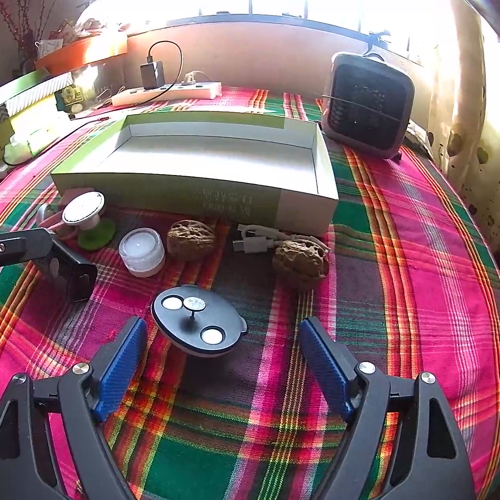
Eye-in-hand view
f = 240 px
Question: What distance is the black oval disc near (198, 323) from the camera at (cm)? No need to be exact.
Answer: 10

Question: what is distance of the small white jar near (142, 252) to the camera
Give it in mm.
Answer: 133

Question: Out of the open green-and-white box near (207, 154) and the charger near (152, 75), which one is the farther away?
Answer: charger

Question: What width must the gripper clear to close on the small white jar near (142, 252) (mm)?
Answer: 27

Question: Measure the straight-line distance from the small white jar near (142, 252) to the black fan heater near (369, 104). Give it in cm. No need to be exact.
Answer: 30

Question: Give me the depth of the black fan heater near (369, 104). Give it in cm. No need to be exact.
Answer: 20

